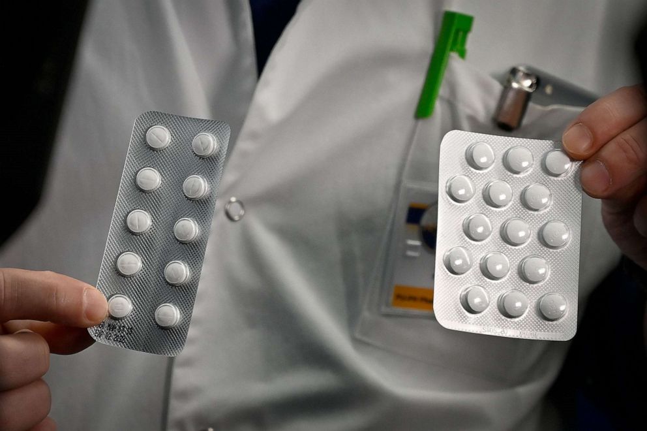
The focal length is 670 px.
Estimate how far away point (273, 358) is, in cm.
32.5
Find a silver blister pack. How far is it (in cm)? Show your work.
Pixel: (160, 231)
Endpoints: (135, 349), (184, 117)
Span in pixels = √((184 − 135)² + (349 − 117)²) = 237 px
True span ≈ 9.2 cm
Depth = focal length × true span ÷ span in pixels = 670 × 9.2 ÷ 237 = 26.0 cm
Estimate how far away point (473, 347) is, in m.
0.329
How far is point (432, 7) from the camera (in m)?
0.333
